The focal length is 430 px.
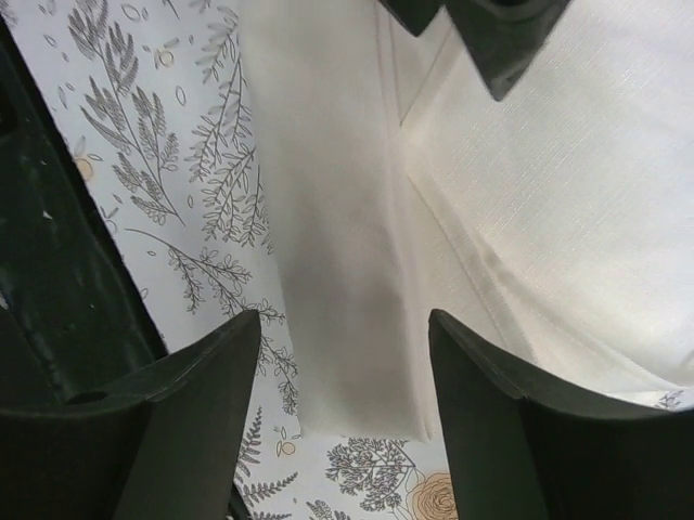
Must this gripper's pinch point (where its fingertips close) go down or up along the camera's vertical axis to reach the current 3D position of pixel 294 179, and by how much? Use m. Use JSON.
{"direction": "up", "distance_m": 0.057}

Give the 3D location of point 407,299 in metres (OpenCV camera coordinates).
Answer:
(0.027, 0.016, 0.191)

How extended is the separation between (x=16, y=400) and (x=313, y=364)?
0.174m

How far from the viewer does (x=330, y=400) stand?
0.681 feet

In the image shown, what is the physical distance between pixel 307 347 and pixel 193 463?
4.63 inches

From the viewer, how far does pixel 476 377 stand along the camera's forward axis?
0.310ft

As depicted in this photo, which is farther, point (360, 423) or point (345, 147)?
point (360, 423)

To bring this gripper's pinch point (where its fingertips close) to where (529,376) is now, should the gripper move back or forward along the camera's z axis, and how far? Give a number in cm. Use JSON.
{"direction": "back", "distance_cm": 6.2}

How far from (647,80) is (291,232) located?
0.532 feet

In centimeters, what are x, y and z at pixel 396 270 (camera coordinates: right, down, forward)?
(2.1, 0.2, 18.8)

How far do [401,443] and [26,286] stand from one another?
213mm

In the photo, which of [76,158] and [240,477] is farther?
[240,477]

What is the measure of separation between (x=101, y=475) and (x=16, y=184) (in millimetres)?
209

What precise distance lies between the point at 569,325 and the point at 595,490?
0.161 m

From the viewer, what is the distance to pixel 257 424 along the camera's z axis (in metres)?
0.226

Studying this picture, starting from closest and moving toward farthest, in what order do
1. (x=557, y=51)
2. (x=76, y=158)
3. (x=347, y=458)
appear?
1. (x=557, y=51)
2. (x=76, y=158)
3. (x=347, y=458)

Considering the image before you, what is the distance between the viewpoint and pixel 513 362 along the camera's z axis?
0.314 feet

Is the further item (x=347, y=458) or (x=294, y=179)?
(x=347, y=458)

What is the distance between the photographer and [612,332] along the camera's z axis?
198mm

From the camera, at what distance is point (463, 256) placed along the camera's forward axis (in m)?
0.196

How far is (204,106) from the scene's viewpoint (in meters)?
0.190

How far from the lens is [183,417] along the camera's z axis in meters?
0.081

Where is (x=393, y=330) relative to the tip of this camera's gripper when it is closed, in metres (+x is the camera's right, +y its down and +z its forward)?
(0.022, 0.011, 0.044)

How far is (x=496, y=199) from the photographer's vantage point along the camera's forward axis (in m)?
0.189

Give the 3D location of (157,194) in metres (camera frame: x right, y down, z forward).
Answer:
(-0.090, -0.034, 0.202)

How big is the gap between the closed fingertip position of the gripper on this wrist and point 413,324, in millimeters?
56

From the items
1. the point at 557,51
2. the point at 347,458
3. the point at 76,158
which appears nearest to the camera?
the point at 557,51
